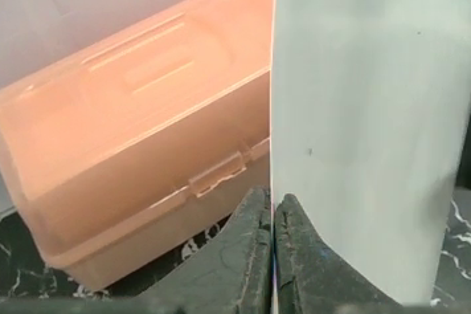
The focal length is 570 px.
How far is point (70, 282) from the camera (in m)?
0.734
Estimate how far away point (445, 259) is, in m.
0.696
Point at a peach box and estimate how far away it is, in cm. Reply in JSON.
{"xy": [128, 141], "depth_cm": 60.7}
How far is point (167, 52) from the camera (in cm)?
68.5
